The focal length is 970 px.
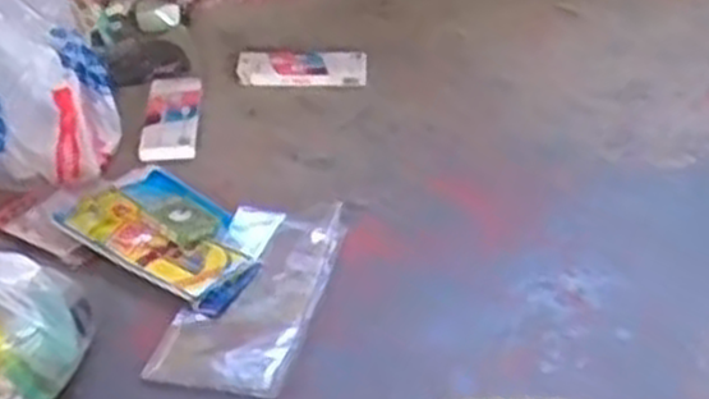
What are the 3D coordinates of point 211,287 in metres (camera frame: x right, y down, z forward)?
(-0.171, 0.106, 1.267)

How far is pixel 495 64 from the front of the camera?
1849 millimetres

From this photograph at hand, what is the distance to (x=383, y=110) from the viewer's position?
5.525 ft

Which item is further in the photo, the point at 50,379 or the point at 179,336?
the point at 179,336

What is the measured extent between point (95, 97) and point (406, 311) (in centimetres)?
58.2

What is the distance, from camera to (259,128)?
1587 millimetres

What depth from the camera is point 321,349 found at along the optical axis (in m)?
1.188

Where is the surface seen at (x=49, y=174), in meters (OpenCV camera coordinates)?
(-0.421, -0.040, 1.464)

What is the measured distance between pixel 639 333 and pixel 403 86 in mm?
715

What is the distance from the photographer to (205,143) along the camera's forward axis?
1.547 meters

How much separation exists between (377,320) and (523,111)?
609 mm

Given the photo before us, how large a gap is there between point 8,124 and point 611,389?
35.57 inches

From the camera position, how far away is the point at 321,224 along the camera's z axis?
53.08 inches

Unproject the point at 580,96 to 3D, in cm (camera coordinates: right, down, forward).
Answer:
(41.1, -18.6, 172.5)

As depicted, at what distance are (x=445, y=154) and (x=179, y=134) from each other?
0.412 metres

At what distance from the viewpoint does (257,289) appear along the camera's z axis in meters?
1.272

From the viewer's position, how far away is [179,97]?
1.653 meters

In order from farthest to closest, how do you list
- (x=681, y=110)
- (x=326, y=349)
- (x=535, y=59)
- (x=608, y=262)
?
(x=535, y=59) > (x=681, y=110) > (x=608, y=262) > (x=326, y=349)

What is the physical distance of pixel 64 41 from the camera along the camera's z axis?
4.793 ft

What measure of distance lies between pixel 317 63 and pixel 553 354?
76.6cm

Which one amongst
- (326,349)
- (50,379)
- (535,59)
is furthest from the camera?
(535,59)

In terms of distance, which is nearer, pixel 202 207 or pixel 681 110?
pixel 202 207

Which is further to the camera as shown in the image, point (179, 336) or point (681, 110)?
point (681, 110)
